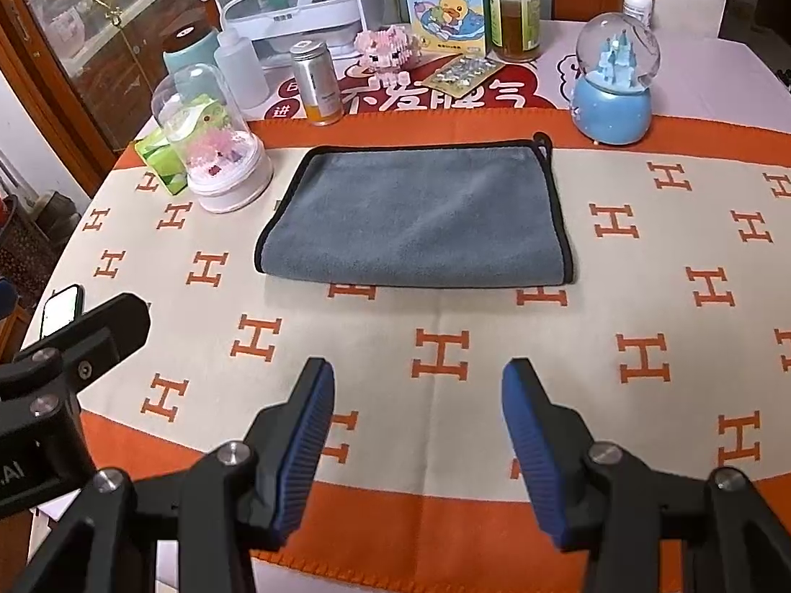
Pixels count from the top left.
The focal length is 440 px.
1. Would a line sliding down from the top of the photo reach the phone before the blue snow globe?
No.
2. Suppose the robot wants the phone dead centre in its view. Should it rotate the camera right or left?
Left.
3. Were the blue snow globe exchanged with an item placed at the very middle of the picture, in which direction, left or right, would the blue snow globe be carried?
Left.
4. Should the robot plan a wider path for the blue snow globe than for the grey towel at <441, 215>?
No.
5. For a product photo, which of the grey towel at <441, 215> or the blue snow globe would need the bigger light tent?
The grey towel.
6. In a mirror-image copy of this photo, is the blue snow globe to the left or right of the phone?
Left.
